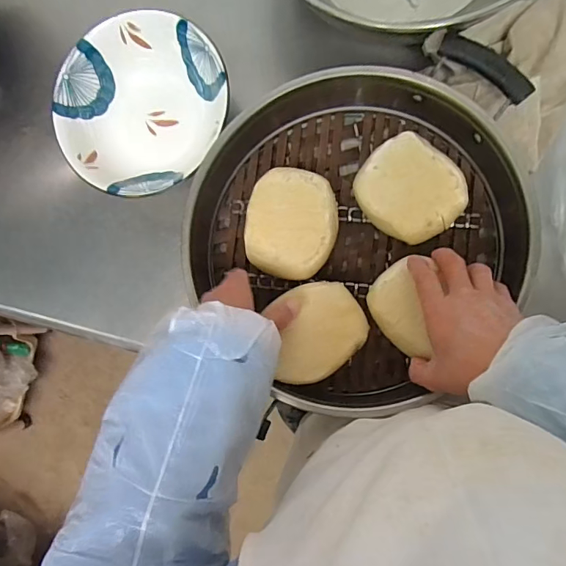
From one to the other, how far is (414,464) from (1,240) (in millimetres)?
598

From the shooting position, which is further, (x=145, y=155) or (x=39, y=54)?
(x=39, y=54)

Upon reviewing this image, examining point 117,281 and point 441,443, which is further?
point 117,281

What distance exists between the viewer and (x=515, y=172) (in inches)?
17.18

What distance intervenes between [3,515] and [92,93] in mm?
1290

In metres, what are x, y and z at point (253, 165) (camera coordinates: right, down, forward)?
(-0.035, -0.137, 0.542)

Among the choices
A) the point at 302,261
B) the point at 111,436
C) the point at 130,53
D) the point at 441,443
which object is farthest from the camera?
the point at 130,53

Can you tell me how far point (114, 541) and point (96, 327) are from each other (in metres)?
0.324

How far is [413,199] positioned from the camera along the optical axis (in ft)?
1.497

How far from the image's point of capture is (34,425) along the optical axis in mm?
1427

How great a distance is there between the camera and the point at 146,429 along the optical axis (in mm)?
312

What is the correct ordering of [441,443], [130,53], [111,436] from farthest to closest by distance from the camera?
[130,53], [111,436], [441,443]

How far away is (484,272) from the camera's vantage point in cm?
41.5

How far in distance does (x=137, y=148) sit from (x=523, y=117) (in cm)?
42.3

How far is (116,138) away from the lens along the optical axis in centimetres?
55.4

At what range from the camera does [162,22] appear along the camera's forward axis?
0.517m

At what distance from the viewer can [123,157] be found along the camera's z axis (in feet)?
1.798

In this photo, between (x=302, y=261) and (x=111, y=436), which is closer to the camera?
(x=111, y=436)

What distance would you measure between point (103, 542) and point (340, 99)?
0.491 m

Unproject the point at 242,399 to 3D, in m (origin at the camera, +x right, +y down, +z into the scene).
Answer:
(-0.032, 0.091, 0.348)

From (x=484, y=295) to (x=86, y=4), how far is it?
2.049 ft

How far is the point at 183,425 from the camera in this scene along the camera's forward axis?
316mm

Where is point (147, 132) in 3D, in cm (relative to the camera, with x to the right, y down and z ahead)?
(-16.5, -18.3, 56.1)
